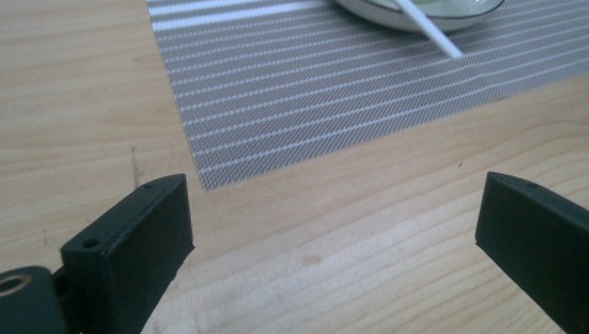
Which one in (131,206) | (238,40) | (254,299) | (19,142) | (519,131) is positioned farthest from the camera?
(238,40)

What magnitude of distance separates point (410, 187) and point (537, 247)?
0.109 meters

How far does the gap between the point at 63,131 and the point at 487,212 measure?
0.218 metres

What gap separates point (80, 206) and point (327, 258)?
0.421 feet

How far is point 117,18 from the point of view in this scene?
0.253 m

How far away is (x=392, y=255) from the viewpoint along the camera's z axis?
0.527ft

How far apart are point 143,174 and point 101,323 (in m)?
0.127

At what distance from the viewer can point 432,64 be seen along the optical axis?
25.0cm

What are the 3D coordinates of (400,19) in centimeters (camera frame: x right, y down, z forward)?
(8.0, -11.2, 23.7)

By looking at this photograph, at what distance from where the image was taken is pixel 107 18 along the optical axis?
0.252 m

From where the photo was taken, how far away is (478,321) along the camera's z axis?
0.145 meters

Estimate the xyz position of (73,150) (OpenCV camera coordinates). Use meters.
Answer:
(-0.125, -0.009, 0.181)

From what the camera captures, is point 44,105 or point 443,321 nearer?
point 443,321

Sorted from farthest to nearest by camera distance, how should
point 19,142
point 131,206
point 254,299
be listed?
1. point 19,142
2. point 254,299
3. point 131,206

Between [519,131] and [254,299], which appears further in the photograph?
[519,131]

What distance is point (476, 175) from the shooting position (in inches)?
7.56

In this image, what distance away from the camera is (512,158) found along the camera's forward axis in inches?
7.95

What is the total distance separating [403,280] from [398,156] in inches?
2.99

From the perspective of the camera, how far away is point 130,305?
0.065 m

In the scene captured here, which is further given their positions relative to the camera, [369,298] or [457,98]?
[457,98]

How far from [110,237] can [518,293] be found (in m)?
0.181

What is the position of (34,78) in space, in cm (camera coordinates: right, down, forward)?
(-17.1, -5.9, 21.0)

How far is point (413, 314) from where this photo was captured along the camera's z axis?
0.479 feet
